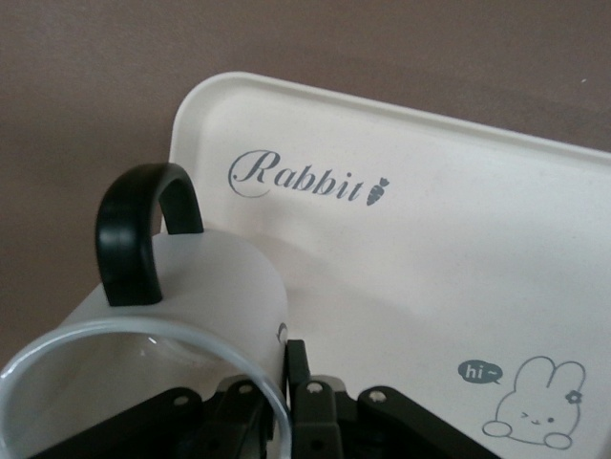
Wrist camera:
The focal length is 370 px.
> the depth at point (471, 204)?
8.0 inches.
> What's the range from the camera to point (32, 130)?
8.0 inches.
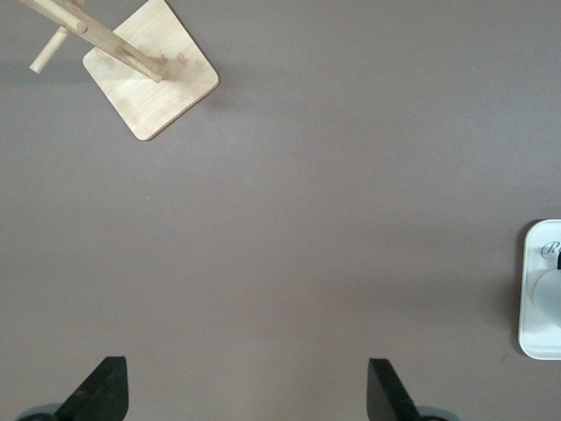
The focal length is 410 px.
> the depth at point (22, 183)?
26.5 inches.
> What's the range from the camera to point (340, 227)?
25.4 inches.
